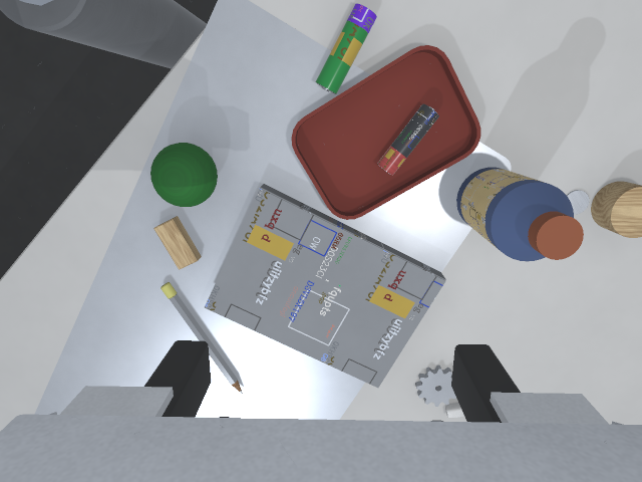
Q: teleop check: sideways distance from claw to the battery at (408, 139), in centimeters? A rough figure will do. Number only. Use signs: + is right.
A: +7
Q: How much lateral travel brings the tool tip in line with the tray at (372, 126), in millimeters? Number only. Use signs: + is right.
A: +37
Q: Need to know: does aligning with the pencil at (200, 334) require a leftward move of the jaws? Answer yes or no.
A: yes
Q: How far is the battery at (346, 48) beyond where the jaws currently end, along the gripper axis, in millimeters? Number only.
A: 281
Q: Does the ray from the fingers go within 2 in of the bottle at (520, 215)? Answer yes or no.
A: no
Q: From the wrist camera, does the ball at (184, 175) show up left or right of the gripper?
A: left
